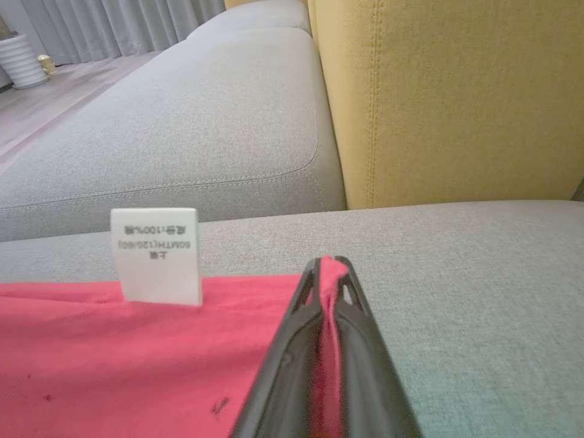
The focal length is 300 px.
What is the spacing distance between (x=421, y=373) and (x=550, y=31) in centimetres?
30.1

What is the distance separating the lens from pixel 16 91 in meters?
2.772

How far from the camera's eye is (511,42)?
24.6 centimetres

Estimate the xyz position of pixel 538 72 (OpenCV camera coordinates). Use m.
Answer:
(0.226, -0.137, 0.257)

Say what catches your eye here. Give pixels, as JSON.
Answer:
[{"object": "label", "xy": [155, 255]}]

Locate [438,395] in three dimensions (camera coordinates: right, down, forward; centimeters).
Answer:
(7.1, 8.6, 13.3)

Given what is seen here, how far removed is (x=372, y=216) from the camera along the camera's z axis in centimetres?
27.8

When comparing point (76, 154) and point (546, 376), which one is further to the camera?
point (76, 154)

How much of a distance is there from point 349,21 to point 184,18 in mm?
3509

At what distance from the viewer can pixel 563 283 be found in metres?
0.174

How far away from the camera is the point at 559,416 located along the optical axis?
0.116 meters

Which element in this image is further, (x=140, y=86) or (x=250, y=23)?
(x=250, y=23)

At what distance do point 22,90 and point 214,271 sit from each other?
11.543ft

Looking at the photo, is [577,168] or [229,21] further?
[229,21]

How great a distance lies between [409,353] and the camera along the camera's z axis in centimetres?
15.2

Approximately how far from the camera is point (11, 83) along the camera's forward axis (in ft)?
9.400

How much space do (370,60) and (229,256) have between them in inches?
8.90

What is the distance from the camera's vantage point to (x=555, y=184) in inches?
13.25
